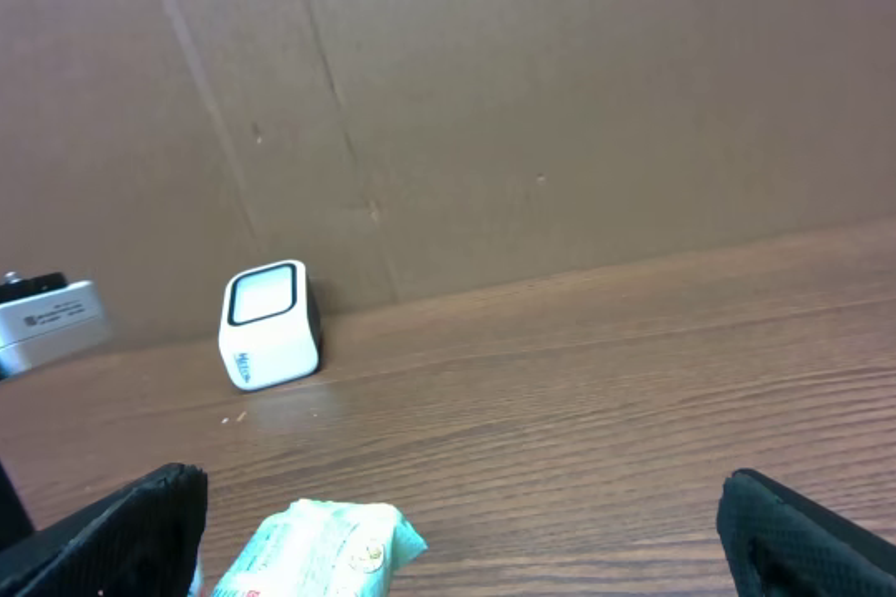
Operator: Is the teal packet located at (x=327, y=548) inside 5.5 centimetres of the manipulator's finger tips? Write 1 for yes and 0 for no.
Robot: 0
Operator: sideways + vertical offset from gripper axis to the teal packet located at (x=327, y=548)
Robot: left 4.6 centimetres, down 8.1 centimetres
